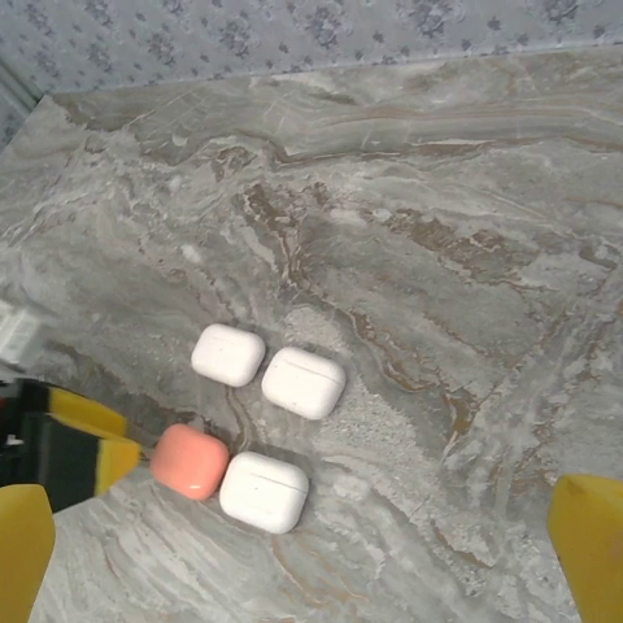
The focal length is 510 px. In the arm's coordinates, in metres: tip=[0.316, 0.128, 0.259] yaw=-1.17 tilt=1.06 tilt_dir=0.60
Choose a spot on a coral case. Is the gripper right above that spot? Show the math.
Coral case: at (191, 462)
Going straight down, the gripper lands at: (449, 596)
Error right in the picture ≈ -0.160 m
Error up in the picture ≈ 0.089 m
Picture right, in the arm's axes = (cos(yaw), sin(yaw)) = (cos(-1.17), sin(-1.17)) = (0.390, -0.921)
Picture up, in the arm's axes = (-sin(yaw), cos(yaw)) = (0.921, 0.390)
Move = error right * picture right + error up * picture up = -0.160 * (0.390, -0.921) + 0.089 * (0.921, 0.390) = (0.020, 0.182) m
Target = tip + move = (0.316, 0.128) + (0.020, 0.182) = (0.336, 0.310) m
Distance to move = sqrt(0.020^2 + 0.182^2) = 0.183 m
Lined up (within 0.02 m)? 0.183 >= 0.02, so no
